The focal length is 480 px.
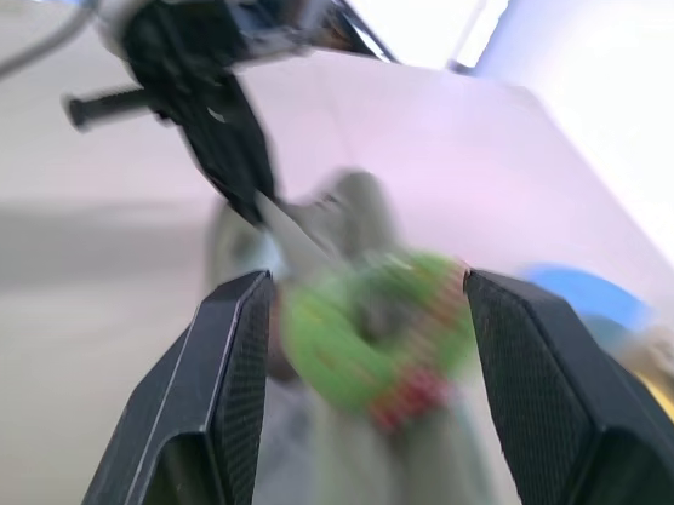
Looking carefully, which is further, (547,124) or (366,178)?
(547,124)

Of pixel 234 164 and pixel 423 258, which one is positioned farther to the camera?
pixel 234 164

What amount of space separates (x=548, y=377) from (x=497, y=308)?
0.023 metres

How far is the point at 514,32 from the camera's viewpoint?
99.1cm

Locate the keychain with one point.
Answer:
[355,334]

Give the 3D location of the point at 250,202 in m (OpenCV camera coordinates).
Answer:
(-0.042, -0.024, 0.231)

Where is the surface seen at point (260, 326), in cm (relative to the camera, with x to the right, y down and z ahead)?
(-1.4, 1.3, 8.6)

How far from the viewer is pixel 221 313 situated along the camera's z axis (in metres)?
0.074

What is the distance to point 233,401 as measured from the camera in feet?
0.216

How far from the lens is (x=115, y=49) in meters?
0.218

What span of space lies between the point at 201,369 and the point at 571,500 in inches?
2.07

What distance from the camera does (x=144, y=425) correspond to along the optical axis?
5.9cm

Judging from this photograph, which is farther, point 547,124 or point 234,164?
point 547,124

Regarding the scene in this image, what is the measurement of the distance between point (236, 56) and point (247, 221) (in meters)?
0.077

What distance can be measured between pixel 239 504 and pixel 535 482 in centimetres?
4.3

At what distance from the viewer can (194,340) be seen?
6.9 centimetres

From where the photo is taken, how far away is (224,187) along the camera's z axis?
0.762 ft

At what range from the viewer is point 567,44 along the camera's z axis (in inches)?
35.02
